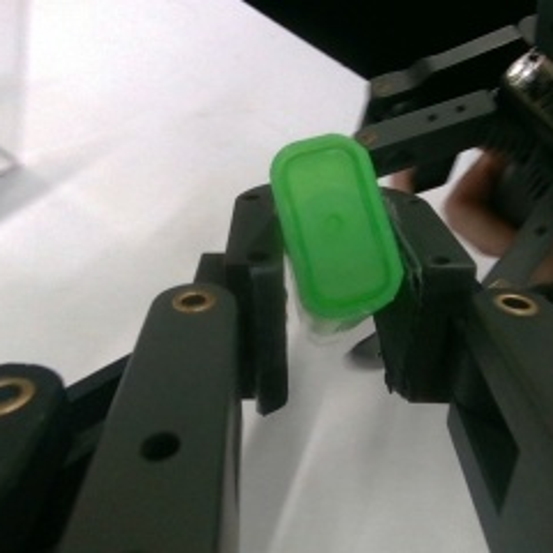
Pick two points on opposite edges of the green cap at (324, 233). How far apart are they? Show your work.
True size ~ 1.9 cm
Opposite edges: (284, 245), (389, 216)
Size in the image = sqrt((389 - 284)**2 + (245 - 216)**2) = 109 px
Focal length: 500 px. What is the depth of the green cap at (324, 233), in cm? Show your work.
Depth = focal length * true size / size in the image = 500 * 1.9 / 109 = 8.7 cm
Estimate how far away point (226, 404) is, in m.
0.060
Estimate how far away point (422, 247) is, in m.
0.090
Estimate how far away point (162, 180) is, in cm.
26.4
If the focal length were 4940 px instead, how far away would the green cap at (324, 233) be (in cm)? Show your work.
Depth = focal length * true size / size in the image = 4940 * 1.9 / 109 = 86.1 cm
